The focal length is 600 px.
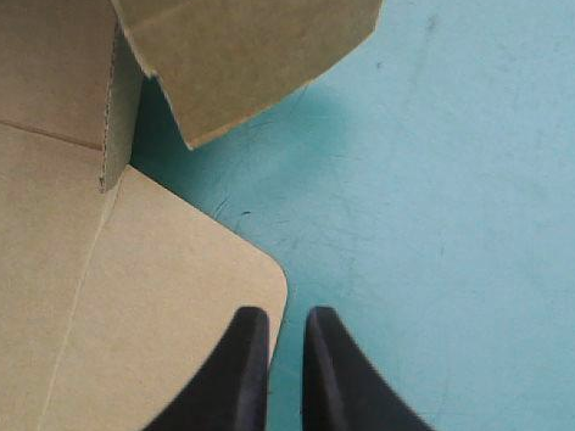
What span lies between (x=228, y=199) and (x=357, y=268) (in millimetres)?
75

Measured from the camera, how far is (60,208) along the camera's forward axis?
275 millimetres

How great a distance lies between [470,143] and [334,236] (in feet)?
0.285

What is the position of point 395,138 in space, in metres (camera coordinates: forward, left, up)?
(0.316, -0.057, 0.041)

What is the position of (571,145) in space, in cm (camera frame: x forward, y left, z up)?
(31.4, -14.7, 3.6)

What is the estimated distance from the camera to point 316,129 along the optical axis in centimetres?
31.7

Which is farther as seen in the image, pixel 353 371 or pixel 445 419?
pixel 445 419

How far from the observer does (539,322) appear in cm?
30.1

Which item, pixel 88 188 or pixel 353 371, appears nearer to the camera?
pixel 353 371

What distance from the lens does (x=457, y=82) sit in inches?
12.59

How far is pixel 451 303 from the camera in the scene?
0.303 meters

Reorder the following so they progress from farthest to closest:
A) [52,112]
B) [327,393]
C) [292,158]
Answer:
[292,158] > [52,112] > [327,393]

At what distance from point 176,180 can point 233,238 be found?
0.043 meters

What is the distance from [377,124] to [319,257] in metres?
0.077

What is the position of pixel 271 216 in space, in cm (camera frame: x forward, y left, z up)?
(30.9, 0.8, 0.0)

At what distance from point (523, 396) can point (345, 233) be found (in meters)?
0.114

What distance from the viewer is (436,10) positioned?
32.6 centimetres

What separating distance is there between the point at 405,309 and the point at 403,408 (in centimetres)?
22.2

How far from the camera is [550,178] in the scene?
31.2 cm

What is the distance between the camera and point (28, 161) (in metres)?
0.274

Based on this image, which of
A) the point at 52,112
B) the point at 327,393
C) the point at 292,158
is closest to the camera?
the point at 327,393

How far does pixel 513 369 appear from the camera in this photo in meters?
0.298
